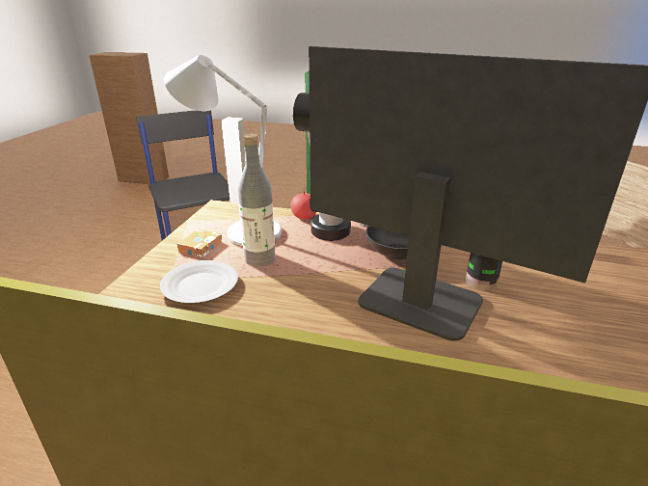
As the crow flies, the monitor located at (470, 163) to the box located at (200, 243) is 66.2 centimetres.
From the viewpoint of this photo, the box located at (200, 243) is 110.0 centimetres away.
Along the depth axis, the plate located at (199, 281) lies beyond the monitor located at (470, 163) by 23.5 centimetres.
